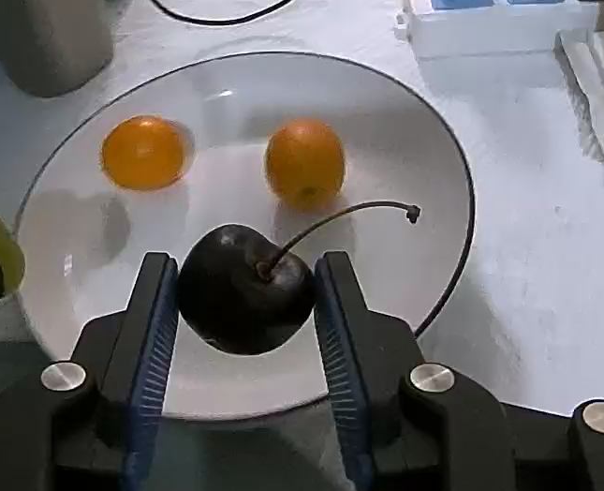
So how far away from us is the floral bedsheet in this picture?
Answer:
Not visible
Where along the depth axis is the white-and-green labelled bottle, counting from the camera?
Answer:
Can't see any white-and-green labelled bottle
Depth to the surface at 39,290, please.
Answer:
0.201 m
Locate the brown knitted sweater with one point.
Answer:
Brown knitted sweater not found
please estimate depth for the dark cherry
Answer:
0.115 m
